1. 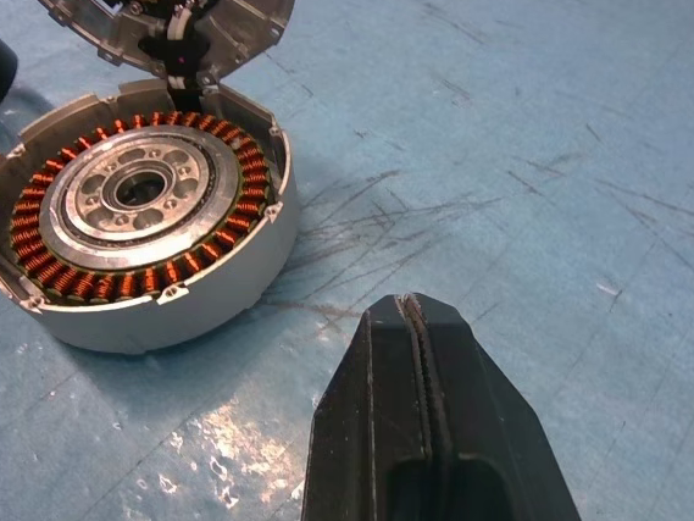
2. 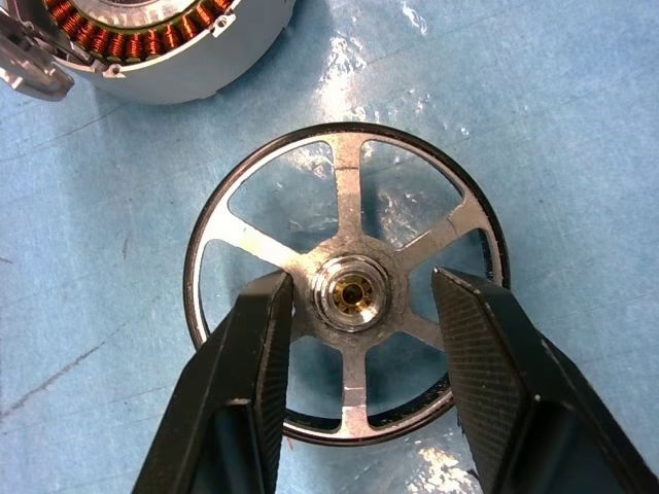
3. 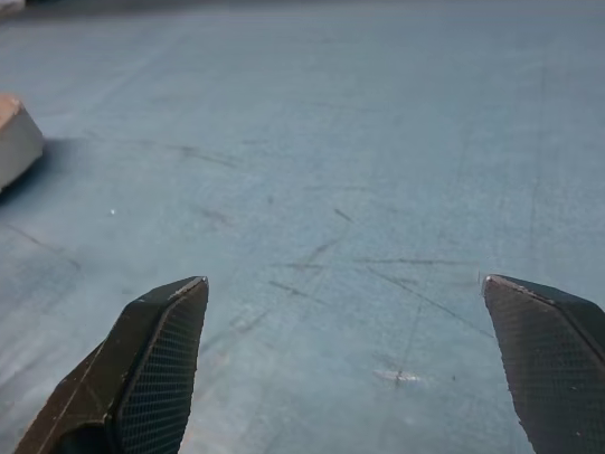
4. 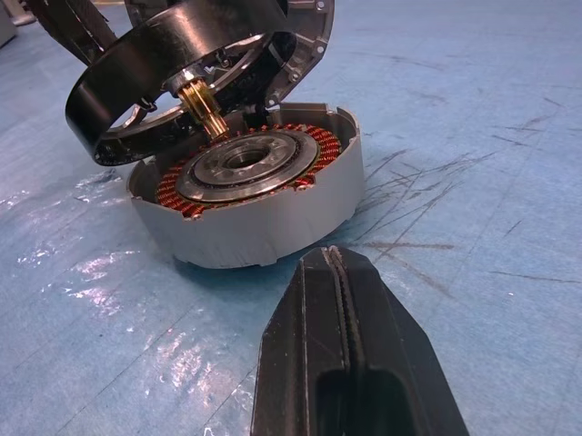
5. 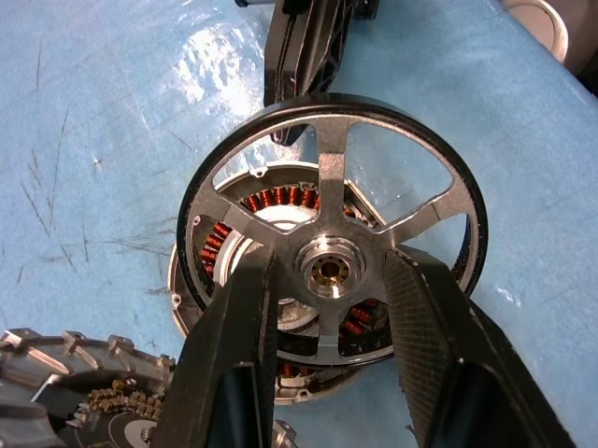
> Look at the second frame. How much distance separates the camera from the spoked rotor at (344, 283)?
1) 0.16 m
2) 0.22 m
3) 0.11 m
3
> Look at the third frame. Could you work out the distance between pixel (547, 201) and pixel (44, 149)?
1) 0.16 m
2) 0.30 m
2
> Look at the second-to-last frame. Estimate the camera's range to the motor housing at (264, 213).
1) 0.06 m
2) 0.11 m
2
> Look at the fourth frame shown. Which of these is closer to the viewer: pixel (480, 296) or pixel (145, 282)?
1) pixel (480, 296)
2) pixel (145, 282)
1
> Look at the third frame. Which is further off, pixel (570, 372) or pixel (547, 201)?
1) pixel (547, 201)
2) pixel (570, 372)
1
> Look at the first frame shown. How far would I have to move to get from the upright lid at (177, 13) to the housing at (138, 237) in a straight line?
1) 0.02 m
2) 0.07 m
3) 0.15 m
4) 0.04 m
2
